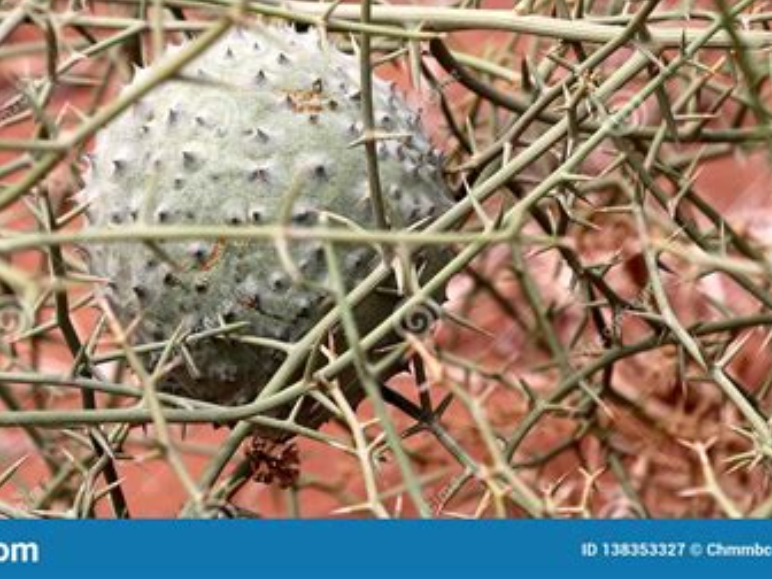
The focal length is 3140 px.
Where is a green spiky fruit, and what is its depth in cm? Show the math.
Location: (246, 175)
Edges: (150, 364), (348, 56)
Apparent size = sqrt((348 - 150)**2 + (364 - 56)**2) = 366 px
Real size ~ 11.5 cm
Depth = focal length * real size / apparent size = 3140 * 11.5 / 366 = 98.7 cm
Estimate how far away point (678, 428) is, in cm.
128.6
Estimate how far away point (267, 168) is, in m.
0.98
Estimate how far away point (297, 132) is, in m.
0.98
